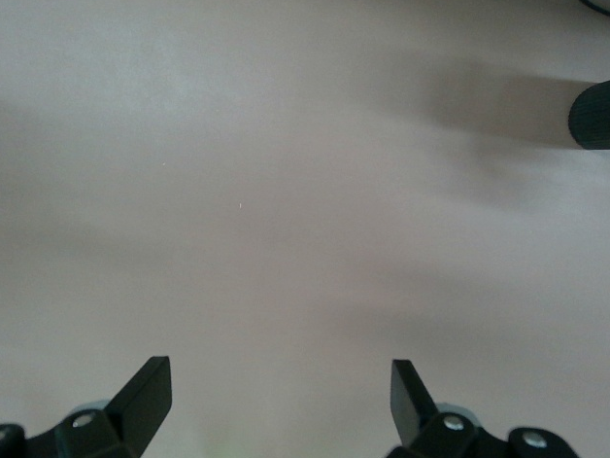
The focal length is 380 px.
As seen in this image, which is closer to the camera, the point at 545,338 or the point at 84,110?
the point at 84,110

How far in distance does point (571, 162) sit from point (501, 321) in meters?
0.270

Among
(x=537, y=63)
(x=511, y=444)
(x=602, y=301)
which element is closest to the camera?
(x=511, y=444)

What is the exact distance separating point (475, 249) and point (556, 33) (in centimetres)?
33.0

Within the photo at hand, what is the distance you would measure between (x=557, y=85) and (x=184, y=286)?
64.4 centimetres

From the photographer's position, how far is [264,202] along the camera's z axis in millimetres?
580

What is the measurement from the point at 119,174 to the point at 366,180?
37.6 cm

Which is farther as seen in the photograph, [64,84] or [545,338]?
[545,338]

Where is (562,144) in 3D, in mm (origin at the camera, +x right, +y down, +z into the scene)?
(390, -128, 559)

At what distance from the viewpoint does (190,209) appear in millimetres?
583

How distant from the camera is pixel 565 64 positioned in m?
0.539

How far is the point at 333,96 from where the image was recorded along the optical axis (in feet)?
1.807

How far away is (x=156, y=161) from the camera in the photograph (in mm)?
570

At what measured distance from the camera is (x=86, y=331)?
24.42 inches

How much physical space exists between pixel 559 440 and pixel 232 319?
21.96 inches

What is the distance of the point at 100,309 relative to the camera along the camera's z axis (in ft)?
2.012

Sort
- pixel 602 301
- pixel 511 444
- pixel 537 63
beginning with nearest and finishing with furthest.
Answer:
pixel 511 444 < pixel 537 63 < pixel 602 301

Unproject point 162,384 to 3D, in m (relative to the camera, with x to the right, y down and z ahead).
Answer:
(-0.055, 0.060, 0.145)

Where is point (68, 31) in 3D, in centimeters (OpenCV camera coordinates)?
(-33.7, -28.1, 53.7)

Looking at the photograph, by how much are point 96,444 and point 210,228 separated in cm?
50.1

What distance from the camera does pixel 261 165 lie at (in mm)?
570

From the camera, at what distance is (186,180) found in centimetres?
57.5
